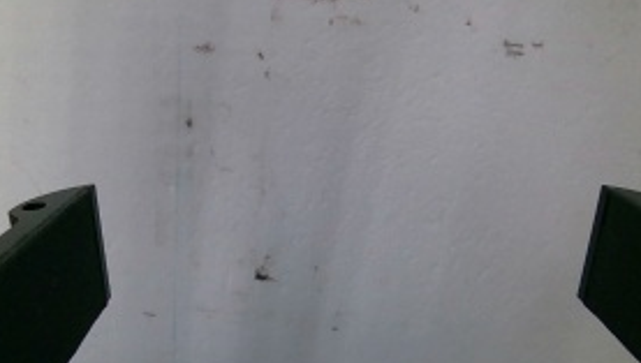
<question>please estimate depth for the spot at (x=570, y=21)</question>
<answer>~20.4 centimetres</answer>
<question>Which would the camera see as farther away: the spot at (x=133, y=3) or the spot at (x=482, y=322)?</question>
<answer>the spot at (x=482, y=322)</answer>
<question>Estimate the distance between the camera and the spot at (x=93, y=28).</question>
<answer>~20.3 centimetres</answer>
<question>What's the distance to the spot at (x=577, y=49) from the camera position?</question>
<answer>~20.6 centimetres</answer>
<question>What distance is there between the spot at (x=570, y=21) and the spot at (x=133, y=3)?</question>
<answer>~17.5 centimetres</answer>
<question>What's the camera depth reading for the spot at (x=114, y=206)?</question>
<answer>~22.0 centimetres</answer>
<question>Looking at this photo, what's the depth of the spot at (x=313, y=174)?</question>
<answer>~21.7 centimetres</answer>
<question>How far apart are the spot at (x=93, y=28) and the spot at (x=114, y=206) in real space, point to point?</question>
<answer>~7.6 centimetres</answer>
